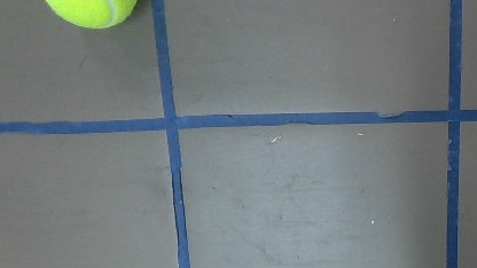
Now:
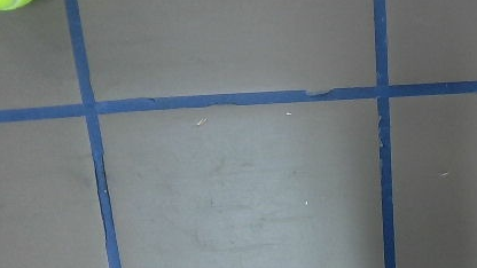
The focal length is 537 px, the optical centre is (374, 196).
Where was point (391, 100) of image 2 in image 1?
[462, 124]
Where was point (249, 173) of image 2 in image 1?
[318, 191]
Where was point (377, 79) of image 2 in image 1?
[449, 103]
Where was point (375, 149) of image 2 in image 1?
[443, 172]
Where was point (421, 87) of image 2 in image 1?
out of view
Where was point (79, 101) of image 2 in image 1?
[161, 115]
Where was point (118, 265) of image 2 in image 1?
out of view
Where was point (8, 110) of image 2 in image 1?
[95, 122]
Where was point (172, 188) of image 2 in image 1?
[244, 202]
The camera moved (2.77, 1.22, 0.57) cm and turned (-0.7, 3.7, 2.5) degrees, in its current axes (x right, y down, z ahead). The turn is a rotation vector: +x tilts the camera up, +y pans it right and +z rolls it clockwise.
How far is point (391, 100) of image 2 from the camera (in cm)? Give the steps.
In image 1: (462, 124)
Lens distortion: small
Corrected for the turn = (462, 124) rotated by (0.7, -3.7, -2.5) degrees = (424, 115)
Shift in x = 424 - 391 = 33 px
Pixels from centre = 424 - 374 = 50 px
Depth = (focal length × move right - pixels from centre × move ahead) / shift = (537 × 2.77 - 50 × 0.57) / 33 = (1487.49 - 28.5) / 33 = 1458.99 / 33 = 44.2 cm
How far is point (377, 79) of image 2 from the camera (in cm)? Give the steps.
In image 1: (449, 103)
Lens distortion: small
Corrected for the turn = (449, 103) rotated by (0.7, -3.7, -2.5) degrees = (410, 94)
Shift in x = 410 - 377 = 33 px
Pixels from centre = 410 - 374 = 36 px
Depth = (focal length × move right - pixels from centre × move ahead) / shift = (537 × 2.77 - 36 × 0.57) / 33 = (1487.49 - 20.52) / 33 = 1466.97 / 33 = 44.5 cm
